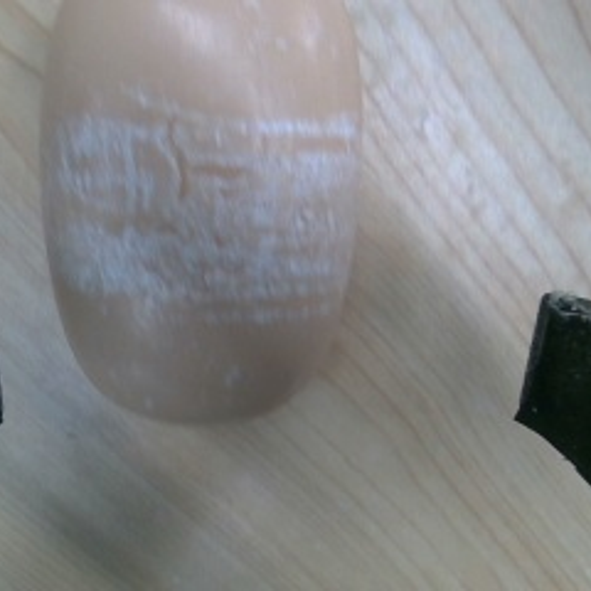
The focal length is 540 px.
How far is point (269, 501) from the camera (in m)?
0.134
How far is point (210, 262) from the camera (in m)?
0.093
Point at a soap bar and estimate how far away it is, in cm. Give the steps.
Location: (203, 208)
Endpoints: (43, 211), (355, 211)
Apparent size = 355 − 43 = 312 px
Physical size ≈ 5.5 cm
Depth = focal length × physical size ÷ apparent size = 540 × 5.5 ÷ 312 = 9.5 cm
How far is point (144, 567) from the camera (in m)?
0.144
